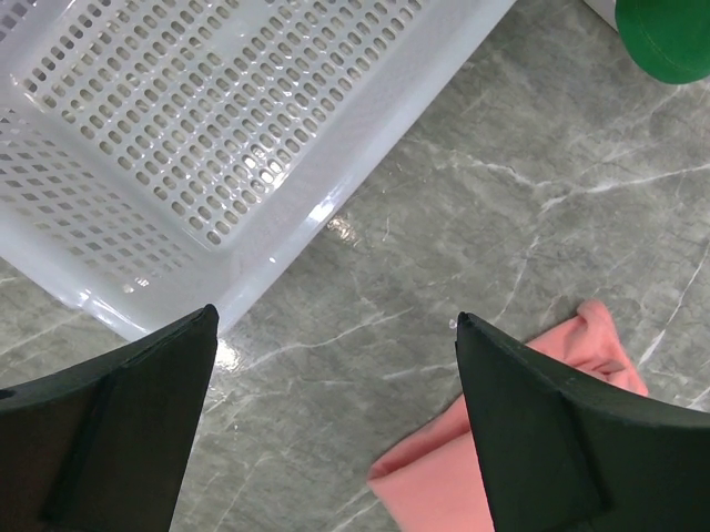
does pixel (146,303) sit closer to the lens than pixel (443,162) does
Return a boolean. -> True
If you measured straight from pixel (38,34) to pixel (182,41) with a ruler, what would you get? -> roughly 9.2 centimetres
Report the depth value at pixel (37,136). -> Close to 27.4 centimetres.
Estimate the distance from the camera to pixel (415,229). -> 32.2 centimetres or so.
